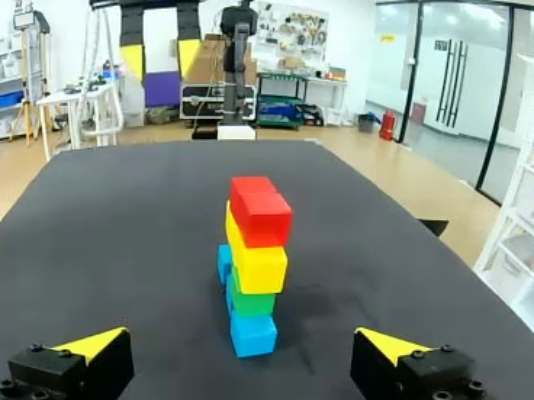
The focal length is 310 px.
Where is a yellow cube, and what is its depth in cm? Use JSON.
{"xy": [261, 265], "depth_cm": 20.8}
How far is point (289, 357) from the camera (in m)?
0.239
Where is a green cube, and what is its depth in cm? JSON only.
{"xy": [248, 305], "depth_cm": 22.8}
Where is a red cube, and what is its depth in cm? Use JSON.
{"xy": [261, 213], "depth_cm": 20.5}
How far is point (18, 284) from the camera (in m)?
0.266
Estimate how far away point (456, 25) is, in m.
2.642
